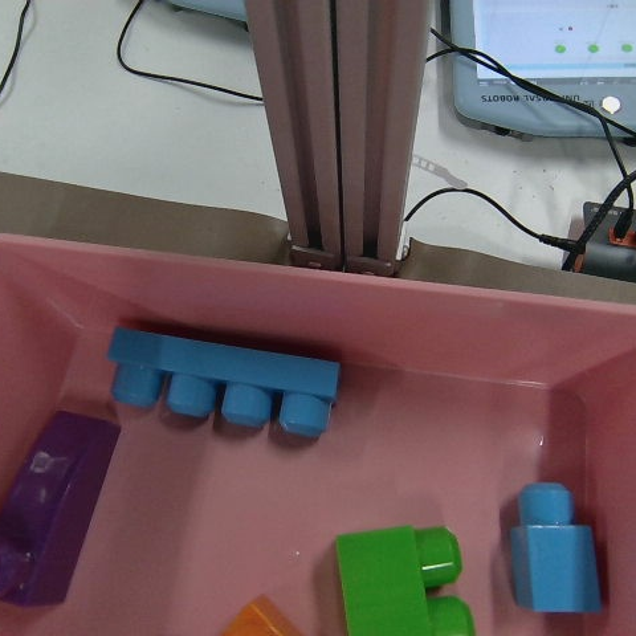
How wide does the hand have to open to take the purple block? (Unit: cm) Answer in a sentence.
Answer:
The breadth of the purple block is about 4.3 cm.
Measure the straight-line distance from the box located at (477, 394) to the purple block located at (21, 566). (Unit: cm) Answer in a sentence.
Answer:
The distance of the box located at (477, 394) from the purple block located at (21, 566) is about 24.8 cm.
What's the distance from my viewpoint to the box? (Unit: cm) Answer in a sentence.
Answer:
Seen from the camera, the box lies at a depth of 34.9 cm.
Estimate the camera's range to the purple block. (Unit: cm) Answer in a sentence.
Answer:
The purple block is at a depth of 28.3 cm.
